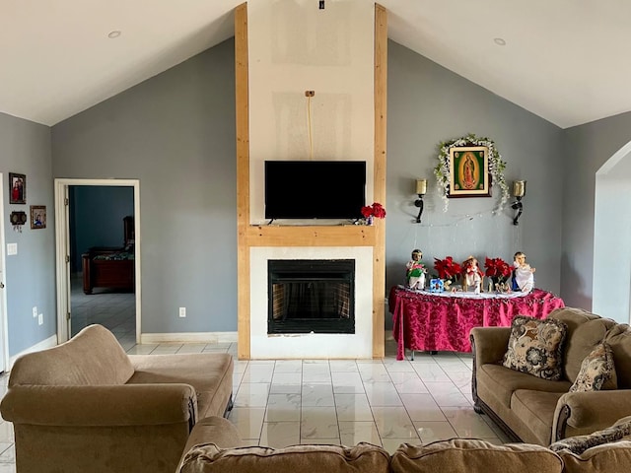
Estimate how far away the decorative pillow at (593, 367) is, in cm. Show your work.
Edges: (600, 343), (600, 390)
True size ≈ 26.6 cm
Size in the image = 390 - 343 = 47 px
Focal length ≈ 520 px
Depth = focal length × true size / size in the image = 520 × 26.6 / 47 = 294.3 cm
